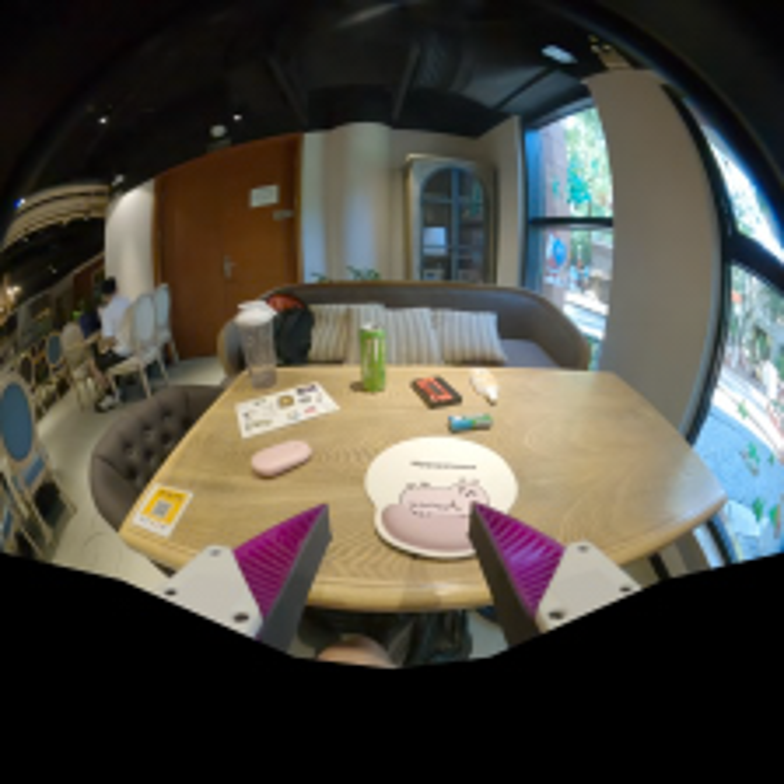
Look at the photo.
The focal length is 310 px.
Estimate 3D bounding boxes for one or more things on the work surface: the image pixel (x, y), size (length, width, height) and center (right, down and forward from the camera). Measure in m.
1. pink case: [449, 533]; [0.117, 0.051, 0.016]; [0.043, 0.177, 0.360] m

